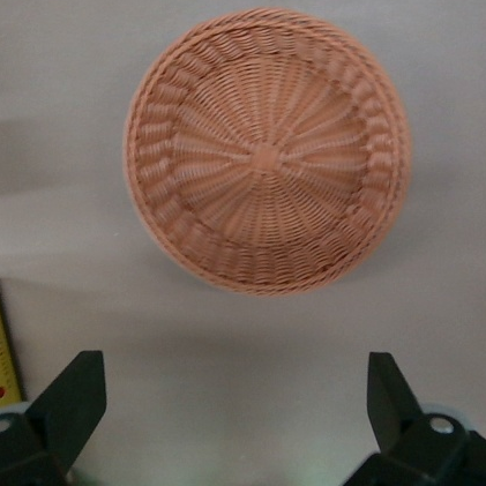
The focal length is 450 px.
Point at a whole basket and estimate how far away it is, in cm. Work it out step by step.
Position in the image: (268, 142)
Edge pixels: (125, 152), (410, 152)
Span in pixels = 410 - 125 = 285 px
Physical span: about 28.9 cm
Depth = focal length * physical span / span in pixels = 450 * 28.9 / 285 = 45.6 cm
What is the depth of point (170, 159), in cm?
50.3
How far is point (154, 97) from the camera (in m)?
0.457
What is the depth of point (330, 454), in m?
0.614
